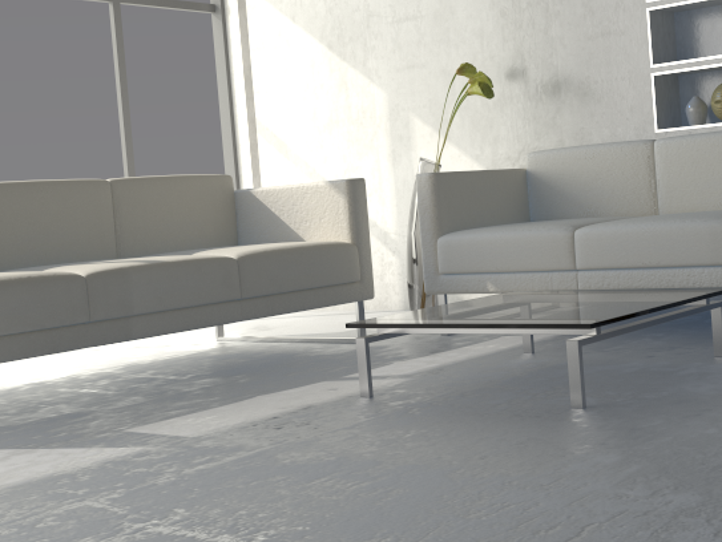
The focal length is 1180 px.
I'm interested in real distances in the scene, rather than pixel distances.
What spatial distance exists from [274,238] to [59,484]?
2.23 meters

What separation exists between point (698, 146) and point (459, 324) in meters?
1.74

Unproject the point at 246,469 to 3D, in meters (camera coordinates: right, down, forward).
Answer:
(-0.22, 0.38, 2.29)

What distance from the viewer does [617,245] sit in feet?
12.2

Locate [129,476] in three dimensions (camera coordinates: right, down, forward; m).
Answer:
(-0.45, 0.40, 2.33)

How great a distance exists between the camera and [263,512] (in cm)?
195

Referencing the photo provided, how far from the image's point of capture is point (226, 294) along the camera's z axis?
12.3ft

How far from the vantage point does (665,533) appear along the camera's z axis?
5.31 ft

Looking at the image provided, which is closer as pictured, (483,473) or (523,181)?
(483,473)

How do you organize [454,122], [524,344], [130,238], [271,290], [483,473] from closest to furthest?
[483,473]
[524,344]
[271,290]
[130,238]
[454,122]

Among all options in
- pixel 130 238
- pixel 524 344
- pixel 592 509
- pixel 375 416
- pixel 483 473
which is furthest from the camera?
pixel 130 238

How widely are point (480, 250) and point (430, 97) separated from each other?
1344mm

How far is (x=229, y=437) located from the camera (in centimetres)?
264

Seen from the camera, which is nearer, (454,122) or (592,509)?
(592,509)

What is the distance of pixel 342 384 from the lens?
10.8ft

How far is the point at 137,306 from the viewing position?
11.4ft

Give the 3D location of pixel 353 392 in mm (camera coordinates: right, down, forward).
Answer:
(-19, 320, 3127)

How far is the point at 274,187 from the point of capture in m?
4.45

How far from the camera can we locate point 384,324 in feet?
9.72

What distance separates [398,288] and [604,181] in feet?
4.42

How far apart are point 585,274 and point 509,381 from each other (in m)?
0.88

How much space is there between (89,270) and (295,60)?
2.58 meters
